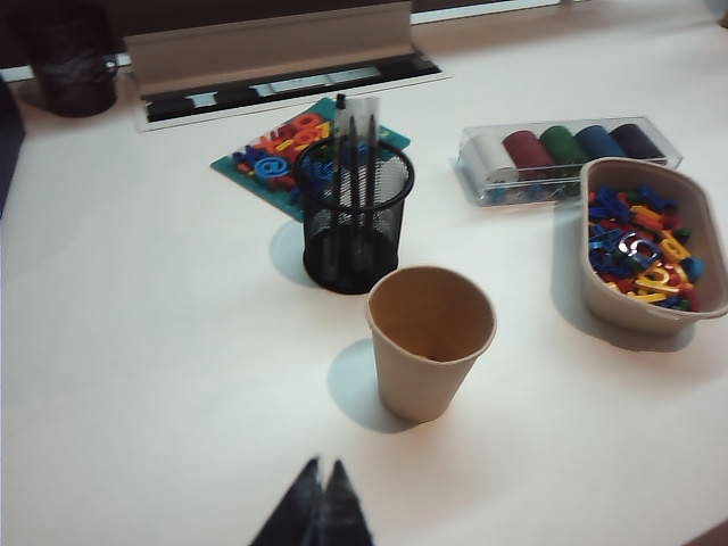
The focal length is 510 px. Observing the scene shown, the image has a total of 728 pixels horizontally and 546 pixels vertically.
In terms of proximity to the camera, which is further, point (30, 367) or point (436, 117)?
point (436, 117)

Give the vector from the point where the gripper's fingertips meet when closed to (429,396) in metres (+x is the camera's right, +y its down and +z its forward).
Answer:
(0.043, 0.037, 0.223)

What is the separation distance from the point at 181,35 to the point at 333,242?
390mm

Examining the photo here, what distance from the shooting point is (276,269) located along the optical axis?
442 millimetres

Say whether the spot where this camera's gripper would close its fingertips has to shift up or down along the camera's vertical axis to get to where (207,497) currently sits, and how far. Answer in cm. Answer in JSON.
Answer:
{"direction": "down", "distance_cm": 9.8}

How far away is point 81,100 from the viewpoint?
565 millimetres

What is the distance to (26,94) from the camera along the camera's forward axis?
599mm

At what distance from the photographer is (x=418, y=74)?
0.680 meters

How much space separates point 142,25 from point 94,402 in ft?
1.544

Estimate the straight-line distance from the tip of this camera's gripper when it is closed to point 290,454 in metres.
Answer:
0.257

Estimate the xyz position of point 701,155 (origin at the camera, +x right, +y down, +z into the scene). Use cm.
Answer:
(37.2, -13.5, 58.9)

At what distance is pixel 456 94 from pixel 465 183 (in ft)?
0.575

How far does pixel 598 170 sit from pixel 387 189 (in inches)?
8.68

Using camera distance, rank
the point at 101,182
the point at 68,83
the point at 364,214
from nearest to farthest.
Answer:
the point at 364,214, the point at 101,182, the point at 68,83

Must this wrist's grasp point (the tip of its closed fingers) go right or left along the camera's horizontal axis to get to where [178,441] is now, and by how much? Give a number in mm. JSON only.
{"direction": "left", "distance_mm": 118}

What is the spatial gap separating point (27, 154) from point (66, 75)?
0.303ft

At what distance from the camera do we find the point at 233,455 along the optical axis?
334 mm

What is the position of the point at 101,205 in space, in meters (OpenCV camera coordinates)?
(-0.252, -0.064, 0.482)

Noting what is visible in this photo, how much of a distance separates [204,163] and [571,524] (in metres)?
0.452

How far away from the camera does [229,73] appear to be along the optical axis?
655 mm

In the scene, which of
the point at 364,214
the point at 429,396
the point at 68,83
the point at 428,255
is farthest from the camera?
the point at 68,83

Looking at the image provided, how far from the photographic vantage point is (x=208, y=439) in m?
0.340

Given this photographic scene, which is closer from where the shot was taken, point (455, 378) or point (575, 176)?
point (455, 378)

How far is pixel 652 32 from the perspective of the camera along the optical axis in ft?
2.640

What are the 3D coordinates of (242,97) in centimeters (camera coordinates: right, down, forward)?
(-15.7, -21.2, 62.0)

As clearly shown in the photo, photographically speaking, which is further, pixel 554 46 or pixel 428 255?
pixel 554 46

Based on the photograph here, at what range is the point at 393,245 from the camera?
16.10 inches
